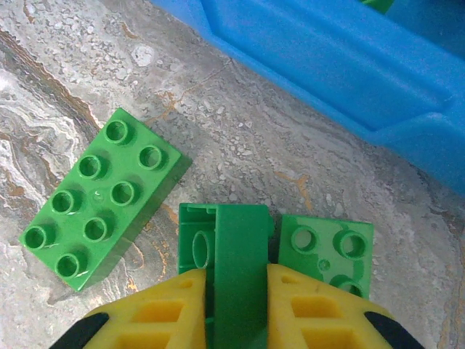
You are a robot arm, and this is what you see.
Q: Turning the picture a quarter turn clockwise, is the green brick @ [223, 238] then below or above the green lego @ [129, 169]?
A: Below.
Q: If the green brick @ [223, 238] is dragged toward the green lego @ [129, 169], which side of the green brick @ [223, 238] trails, left or right?
A: Right.
Q: In pixel coordinates where y counts downward from the top row, which of the green lego @ [129, 169] or the green brick @ [223, 238] has the smaller y value?
A: The green lego.
